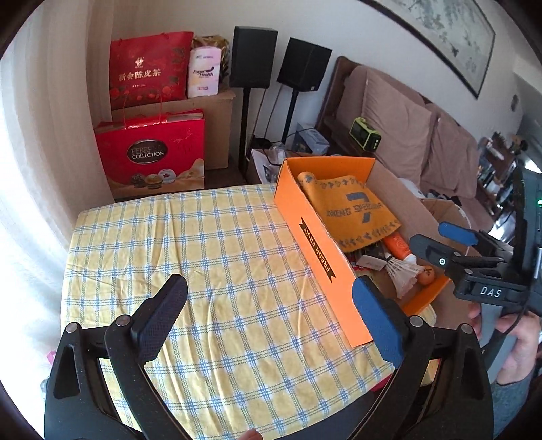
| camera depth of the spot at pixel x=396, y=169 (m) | 0.87 |
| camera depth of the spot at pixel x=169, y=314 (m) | 0.08 |
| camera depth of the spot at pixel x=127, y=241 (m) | 0.27 |
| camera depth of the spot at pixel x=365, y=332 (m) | 0.20 |
